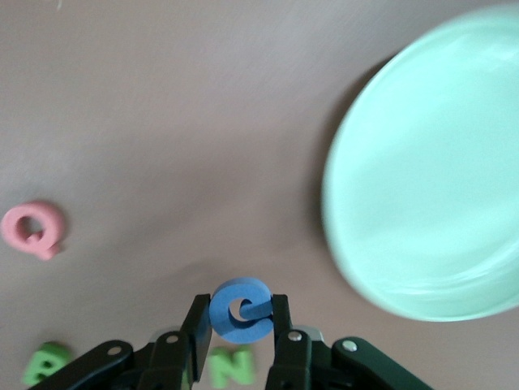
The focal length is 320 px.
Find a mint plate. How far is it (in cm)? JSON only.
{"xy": [429, 179], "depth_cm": 22.0}
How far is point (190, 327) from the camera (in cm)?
12.6
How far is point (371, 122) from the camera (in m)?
0.204
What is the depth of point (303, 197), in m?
0.218
